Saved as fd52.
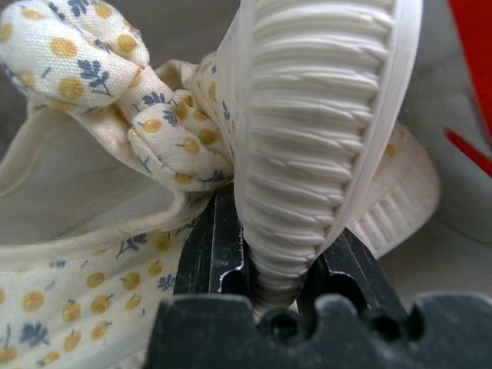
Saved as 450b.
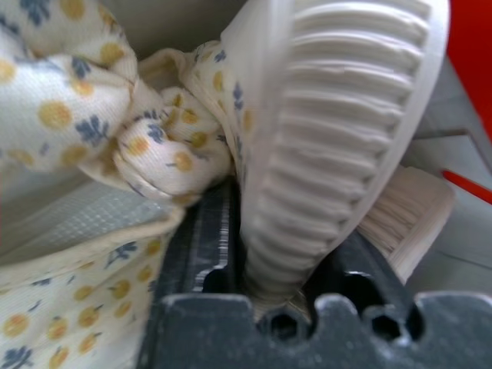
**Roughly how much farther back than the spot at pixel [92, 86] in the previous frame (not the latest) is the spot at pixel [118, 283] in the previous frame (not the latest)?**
about 3.2 cm

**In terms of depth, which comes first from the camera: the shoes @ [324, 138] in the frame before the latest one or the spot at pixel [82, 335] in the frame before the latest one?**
the shoes @ [324, 138] in the frame before the latest one

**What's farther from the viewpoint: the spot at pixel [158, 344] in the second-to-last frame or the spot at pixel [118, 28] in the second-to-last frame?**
the spot at pixel [118, 28] in the second-to-last frame

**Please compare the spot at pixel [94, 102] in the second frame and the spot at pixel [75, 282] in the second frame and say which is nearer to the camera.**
the spot at pixel [94, 102] in the second frame

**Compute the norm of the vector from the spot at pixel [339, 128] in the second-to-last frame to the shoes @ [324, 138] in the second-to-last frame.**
about 0.4 cm

